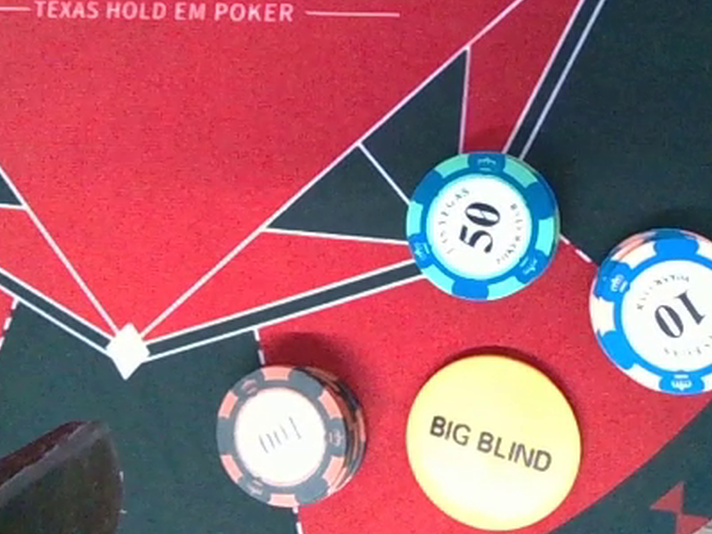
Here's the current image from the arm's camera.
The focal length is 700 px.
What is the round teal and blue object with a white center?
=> A poker chip
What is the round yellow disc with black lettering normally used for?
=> Marking a player's position in poker
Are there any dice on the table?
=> No
